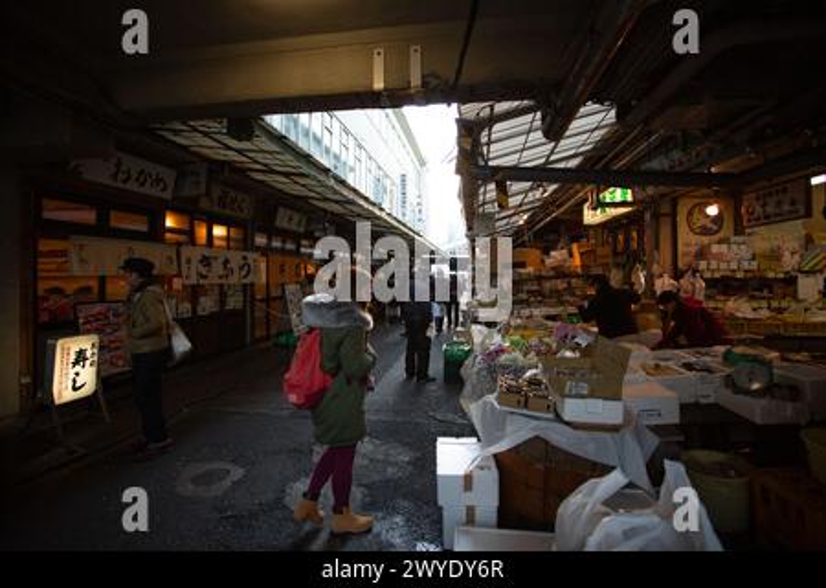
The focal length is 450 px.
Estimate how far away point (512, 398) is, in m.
3.971
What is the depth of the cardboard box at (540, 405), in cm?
390.2
